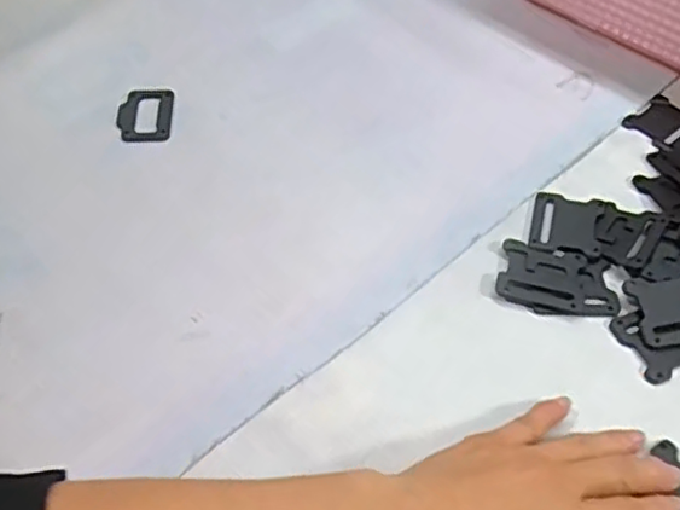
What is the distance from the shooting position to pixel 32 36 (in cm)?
60.6

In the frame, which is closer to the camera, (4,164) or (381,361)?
(381,361)

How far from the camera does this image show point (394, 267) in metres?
0.454

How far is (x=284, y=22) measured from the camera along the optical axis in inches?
24.72

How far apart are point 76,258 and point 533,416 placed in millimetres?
289

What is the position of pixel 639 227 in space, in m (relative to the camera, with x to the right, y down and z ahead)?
(0.191, -0.017, 0.468)

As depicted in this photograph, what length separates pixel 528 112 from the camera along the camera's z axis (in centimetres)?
55.4

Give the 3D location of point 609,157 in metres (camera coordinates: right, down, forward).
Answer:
(0.191, -0.069, 0.521)

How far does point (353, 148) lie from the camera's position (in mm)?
524

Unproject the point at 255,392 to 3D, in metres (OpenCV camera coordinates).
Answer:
(-0.046, 0.074, 0.398)

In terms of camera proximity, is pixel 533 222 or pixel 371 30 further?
pixel 371 30

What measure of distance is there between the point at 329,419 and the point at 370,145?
0.709 feet

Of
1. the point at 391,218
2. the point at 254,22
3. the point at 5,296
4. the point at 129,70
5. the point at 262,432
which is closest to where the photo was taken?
the point at 262,432

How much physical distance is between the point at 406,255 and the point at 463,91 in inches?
6.93

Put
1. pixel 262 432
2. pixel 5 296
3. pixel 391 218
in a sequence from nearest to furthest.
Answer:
pixel 262 432 < pixel 5 296 < pixel 391 218

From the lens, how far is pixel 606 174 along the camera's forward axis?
1.671ft

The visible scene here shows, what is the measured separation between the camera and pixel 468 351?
0.416 meters

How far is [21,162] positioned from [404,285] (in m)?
0.282

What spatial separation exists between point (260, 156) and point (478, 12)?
26.2 centimetres

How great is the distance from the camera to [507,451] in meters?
0.336

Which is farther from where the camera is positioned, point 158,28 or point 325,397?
point 158,28

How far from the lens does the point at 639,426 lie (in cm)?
39.2

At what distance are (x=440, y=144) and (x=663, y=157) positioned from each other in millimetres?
157
